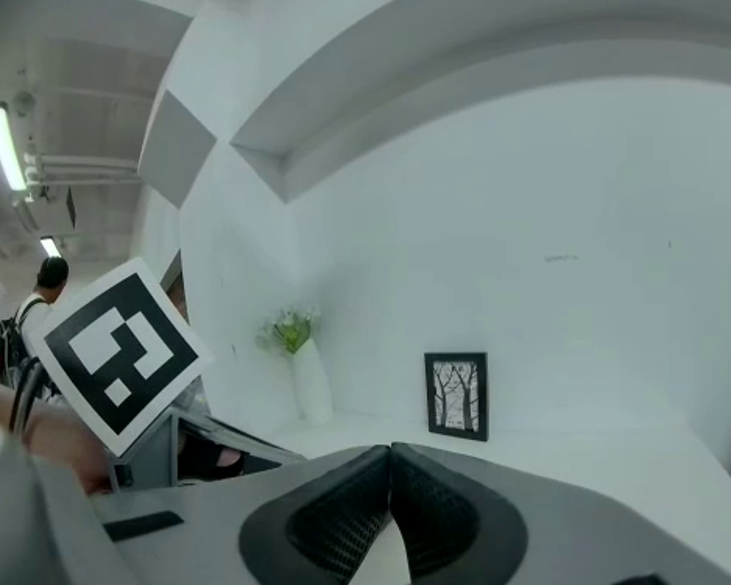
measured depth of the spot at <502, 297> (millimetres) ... 329
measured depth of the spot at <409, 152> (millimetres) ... 419
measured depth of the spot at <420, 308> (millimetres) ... 417
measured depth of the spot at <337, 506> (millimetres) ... 56
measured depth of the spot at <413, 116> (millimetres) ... 408
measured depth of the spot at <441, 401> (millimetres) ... 375
